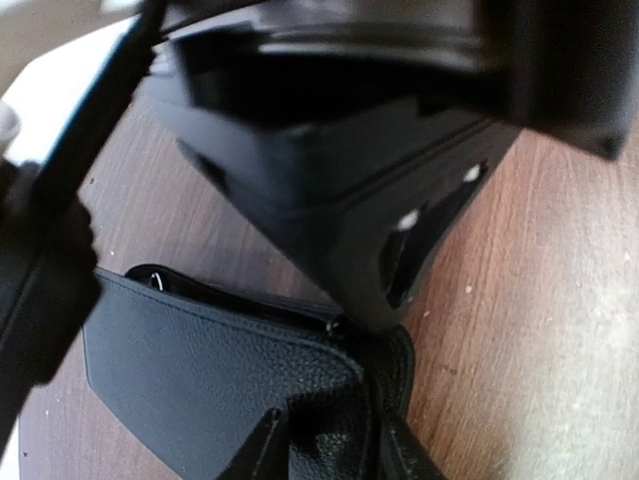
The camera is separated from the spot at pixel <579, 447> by 87 millimeters.
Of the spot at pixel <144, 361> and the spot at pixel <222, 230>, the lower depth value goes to the spot at pixel <144, 361>.
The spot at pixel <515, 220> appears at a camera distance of 124 millimeters.
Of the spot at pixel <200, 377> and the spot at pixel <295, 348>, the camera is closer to the spot at pixel <295, 348>.
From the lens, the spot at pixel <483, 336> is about 118 millimeters away.
